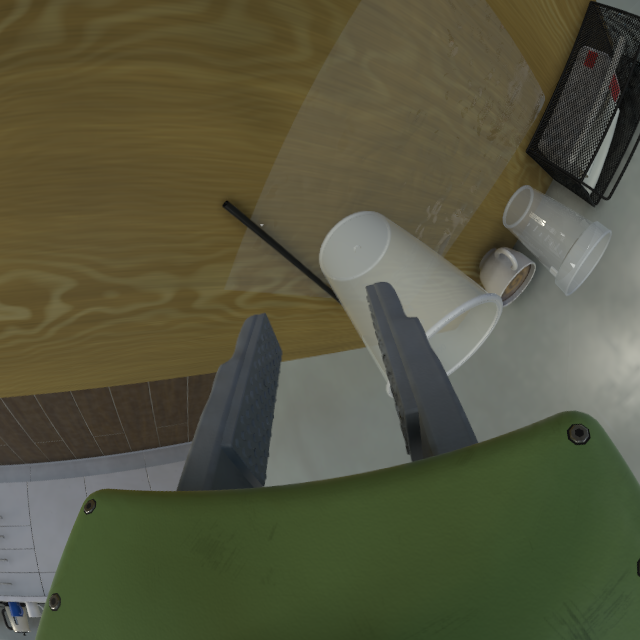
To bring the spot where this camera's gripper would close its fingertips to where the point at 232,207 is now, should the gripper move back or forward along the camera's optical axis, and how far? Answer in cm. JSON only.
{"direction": "forward", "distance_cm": 5.3}

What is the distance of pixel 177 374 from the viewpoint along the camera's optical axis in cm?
29.8

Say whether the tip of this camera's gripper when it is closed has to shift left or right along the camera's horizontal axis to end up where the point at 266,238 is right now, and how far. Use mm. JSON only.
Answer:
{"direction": "left", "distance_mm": 41}

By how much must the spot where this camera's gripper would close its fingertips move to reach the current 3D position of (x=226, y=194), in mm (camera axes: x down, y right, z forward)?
(-79, -63, 49)

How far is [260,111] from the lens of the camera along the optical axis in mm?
164

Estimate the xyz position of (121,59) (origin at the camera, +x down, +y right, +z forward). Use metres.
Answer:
(-0.136, -0.104, 0.103)

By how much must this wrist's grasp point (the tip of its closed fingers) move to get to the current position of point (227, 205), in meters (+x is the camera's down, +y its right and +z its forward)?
(-0.071, -0.062, 0.050)

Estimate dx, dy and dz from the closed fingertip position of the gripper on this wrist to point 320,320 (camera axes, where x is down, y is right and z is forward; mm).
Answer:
(6, 0, 198)

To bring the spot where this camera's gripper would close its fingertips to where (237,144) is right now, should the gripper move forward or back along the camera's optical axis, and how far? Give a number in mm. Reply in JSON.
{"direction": "forward", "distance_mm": 28}

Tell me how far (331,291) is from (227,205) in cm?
14.3

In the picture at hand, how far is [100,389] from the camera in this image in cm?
123.3

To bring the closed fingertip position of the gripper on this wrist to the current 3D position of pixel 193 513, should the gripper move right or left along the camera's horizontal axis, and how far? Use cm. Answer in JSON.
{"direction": "left", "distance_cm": 2.2}

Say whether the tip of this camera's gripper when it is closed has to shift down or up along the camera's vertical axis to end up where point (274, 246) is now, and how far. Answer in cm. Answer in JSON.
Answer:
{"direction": "up", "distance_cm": 5.1}

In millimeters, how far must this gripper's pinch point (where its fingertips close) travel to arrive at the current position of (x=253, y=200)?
111

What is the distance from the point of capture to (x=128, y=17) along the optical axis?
87 mm

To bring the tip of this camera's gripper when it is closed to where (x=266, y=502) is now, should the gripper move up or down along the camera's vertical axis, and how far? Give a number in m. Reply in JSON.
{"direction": "down", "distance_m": 0.034}

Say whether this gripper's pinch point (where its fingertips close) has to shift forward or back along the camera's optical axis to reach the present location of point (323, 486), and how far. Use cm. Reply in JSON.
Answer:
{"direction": "back", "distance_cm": 10.1}

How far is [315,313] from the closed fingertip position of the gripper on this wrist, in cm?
18.5
